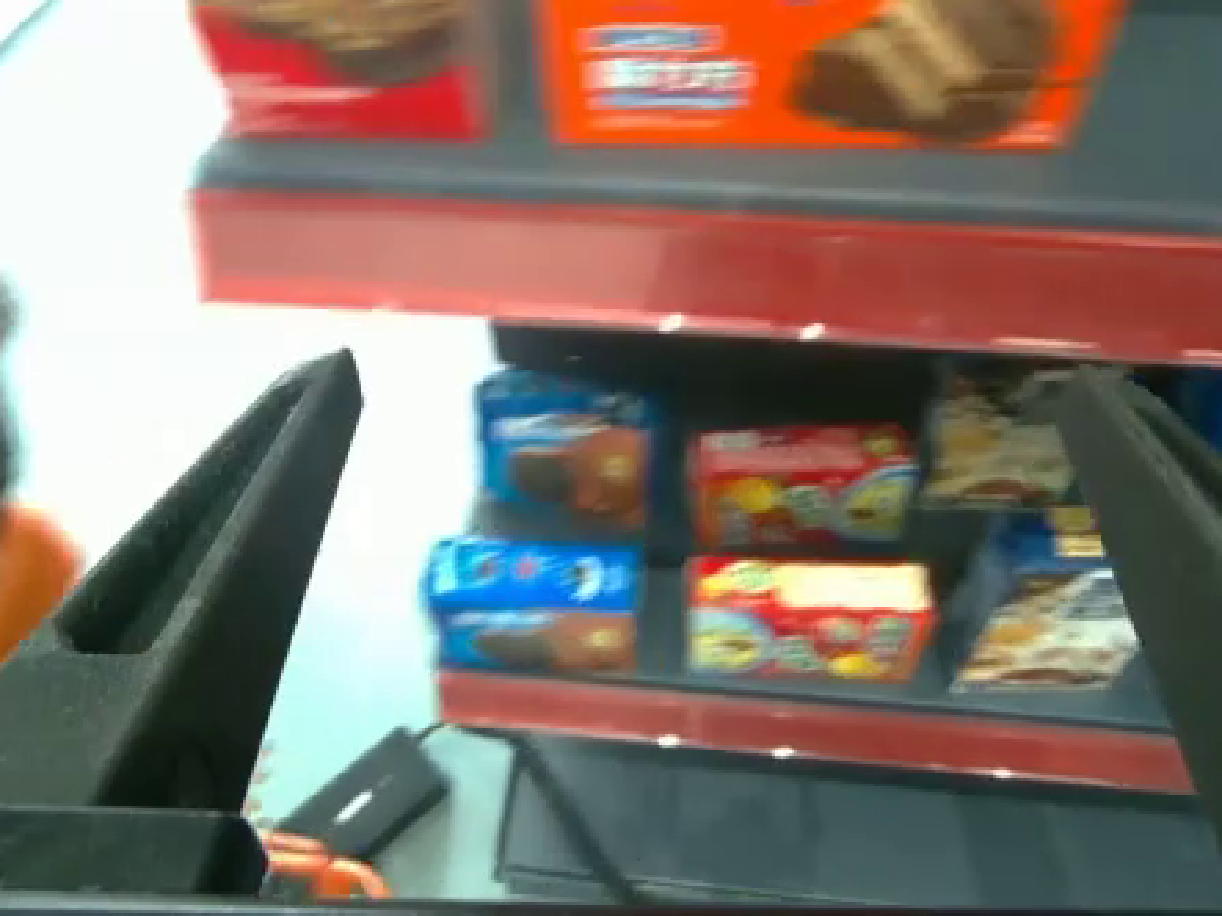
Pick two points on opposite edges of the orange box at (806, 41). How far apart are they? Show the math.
Actual size ≈ 15.2 cm
Edges: (544, 41), (1110, 41)
Apparent size = 1110 - 544 = 566 px
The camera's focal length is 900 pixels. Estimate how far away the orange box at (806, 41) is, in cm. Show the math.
Distance from the camera = focal length · actual size / apparent size = 900 · 15.2 / 566 = 24.2 cm
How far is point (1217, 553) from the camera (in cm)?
9.1
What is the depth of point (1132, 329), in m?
0.26
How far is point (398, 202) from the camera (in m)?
0.25
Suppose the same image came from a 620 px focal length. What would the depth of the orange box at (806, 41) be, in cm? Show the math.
Distance from the camera = focal length · actual size / apparent size = 620 · 15.2 / 566 = 16.7 cm
